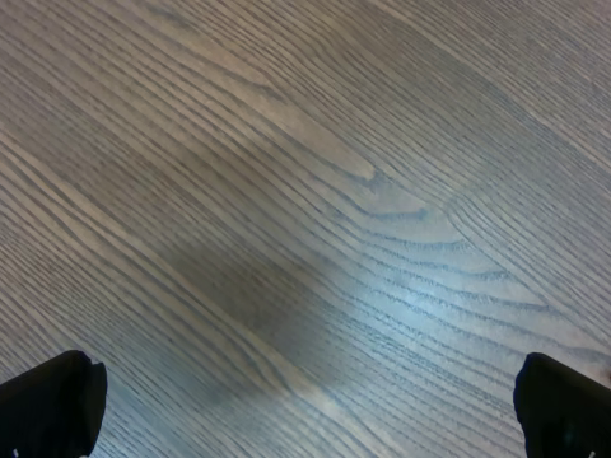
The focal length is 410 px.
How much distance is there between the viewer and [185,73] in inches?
9.99

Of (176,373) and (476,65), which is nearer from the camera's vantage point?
(176,373)

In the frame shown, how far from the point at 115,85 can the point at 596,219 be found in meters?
0.309

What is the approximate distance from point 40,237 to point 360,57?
0.224 metres

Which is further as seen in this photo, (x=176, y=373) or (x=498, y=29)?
(x=498, y=29)

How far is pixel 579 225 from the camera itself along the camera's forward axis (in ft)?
0.847

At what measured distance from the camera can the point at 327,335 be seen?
245mm

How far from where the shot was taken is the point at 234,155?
251mm

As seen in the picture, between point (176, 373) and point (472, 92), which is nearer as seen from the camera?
point (176, 373)

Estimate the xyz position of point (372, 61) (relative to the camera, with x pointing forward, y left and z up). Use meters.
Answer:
(0.261, -0.042, 0.105)

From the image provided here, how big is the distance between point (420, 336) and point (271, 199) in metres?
0.121

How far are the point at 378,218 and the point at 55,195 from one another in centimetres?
19.5

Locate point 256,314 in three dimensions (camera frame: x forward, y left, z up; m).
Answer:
(0.244, 0.029, -0.051)

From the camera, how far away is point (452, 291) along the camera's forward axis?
25.1 centimetres

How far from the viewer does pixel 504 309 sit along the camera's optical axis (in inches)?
9.91

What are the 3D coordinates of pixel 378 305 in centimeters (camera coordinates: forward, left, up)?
(24.8, -4.3, -4.6)

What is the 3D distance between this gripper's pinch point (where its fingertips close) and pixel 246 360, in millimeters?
156

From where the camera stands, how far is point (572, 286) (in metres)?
0.255

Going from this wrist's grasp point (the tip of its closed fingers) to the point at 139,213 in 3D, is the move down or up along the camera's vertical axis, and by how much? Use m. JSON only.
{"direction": "up", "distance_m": 0.043}

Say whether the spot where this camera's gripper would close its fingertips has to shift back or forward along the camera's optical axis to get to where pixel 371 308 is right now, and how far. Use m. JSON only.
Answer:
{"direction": "forward", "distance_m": 0.153}

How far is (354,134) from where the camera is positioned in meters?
0.256

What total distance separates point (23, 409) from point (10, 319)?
0.667 ft

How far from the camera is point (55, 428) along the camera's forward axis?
0.084 metres

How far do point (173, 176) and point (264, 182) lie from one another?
2.15 inches

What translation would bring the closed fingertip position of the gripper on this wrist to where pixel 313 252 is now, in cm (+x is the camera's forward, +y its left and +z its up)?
(15.3, -0.8, 2.0)
